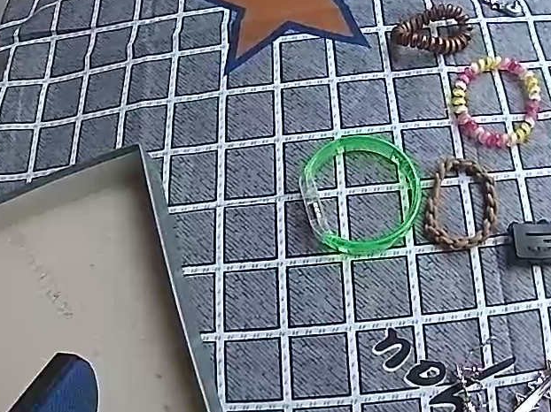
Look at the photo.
Query: Before I do anything, I need to know how wide the green wristband at (377, 146) is. Write numbers in words.
Result: eight centimetres
Query: depth from camera for the green wristband at (377, 146)
Write numbers in words.
Result: thirty-six centimetres
